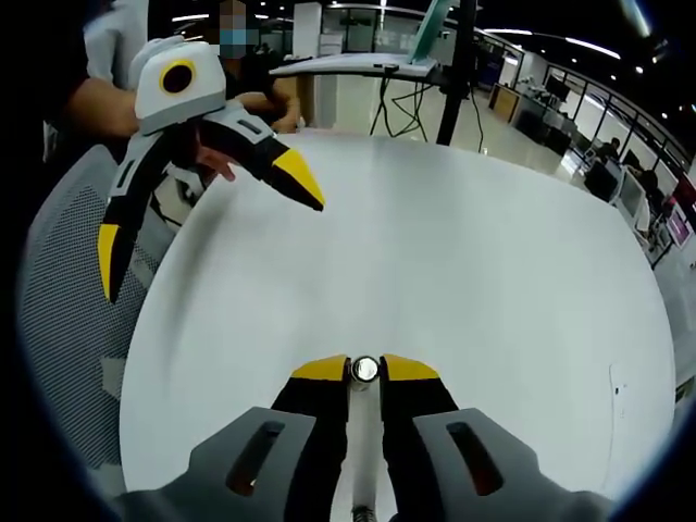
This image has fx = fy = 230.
> Depth estimate for pixel <431, 322>, please. No need to be exact.
0.19 metres
> depth from camera for pixel <288, 303>
No need to be exact.
0.19 metres
> Of pixel <430, 145> and pixel <243, 349>, which lies nearer to the camera?
Pixel <243, 349>
